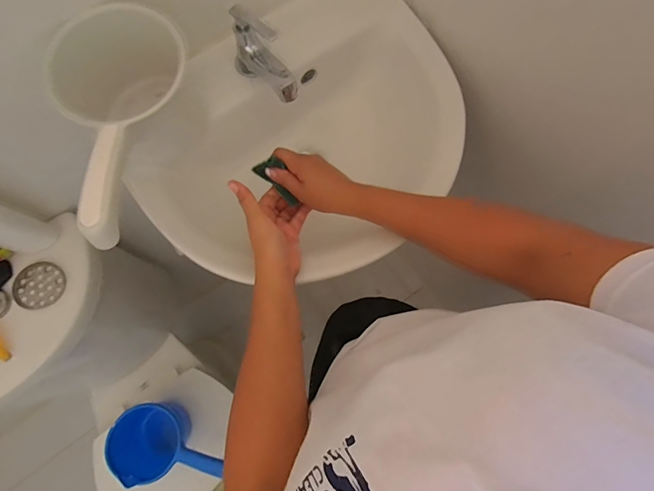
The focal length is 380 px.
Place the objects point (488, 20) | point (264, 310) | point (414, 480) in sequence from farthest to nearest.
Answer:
point (488, 20)
point (264, 310)
point (414, 480)

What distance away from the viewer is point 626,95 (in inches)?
15.31

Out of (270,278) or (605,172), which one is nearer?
(270,278)

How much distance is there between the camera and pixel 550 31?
0.426 metres

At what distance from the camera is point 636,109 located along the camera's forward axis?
0.385 metres

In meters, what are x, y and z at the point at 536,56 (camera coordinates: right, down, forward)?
(0.255, -0.231, 0.457)

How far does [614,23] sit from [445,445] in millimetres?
421

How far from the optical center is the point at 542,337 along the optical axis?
220 millimetres

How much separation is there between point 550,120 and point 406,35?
24.6cm

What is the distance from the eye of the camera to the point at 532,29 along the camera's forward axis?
0.446 m

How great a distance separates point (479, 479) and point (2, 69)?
0.733 m

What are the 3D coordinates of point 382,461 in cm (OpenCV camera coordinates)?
(3.0, 11.7, 20.4)

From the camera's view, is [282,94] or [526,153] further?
[526,153]

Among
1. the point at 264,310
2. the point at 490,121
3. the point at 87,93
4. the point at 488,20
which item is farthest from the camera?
the point at 490,121

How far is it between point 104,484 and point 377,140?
88.4cm

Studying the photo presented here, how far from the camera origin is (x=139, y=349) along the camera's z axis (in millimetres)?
889

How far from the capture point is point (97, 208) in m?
0.331

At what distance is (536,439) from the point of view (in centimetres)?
18.1

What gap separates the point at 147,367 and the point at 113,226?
27.72 inches

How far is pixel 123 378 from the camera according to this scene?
90.4 cm

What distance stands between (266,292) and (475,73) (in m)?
0.431

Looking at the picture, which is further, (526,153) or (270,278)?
(526,153)

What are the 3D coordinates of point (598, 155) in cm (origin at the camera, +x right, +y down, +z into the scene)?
(32.1, -10.7, 44.2)
